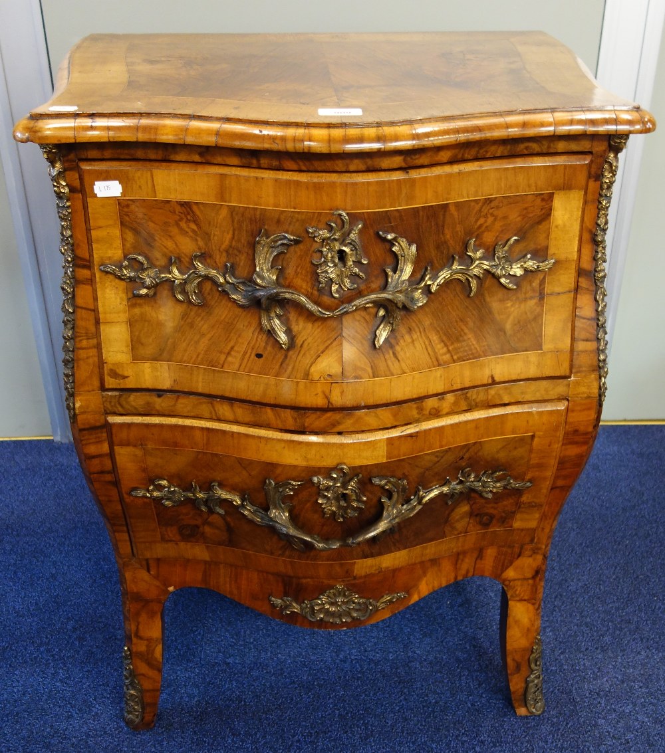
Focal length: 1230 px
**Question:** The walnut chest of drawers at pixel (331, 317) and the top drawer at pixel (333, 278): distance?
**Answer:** about 0.04 m

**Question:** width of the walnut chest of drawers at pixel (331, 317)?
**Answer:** about 0.58 m

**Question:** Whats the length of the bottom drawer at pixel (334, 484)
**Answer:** about 0.44 m

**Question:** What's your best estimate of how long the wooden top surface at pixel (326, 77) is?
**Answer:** about 0.61 m

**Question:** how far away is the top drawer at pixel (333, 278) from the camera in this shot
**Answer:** about 1.15 m

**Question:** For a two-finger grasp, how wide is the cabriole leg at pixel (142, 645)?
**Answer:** about 0.04 m

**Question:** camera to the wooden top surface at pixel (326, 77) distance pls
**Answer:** about 1.27 m

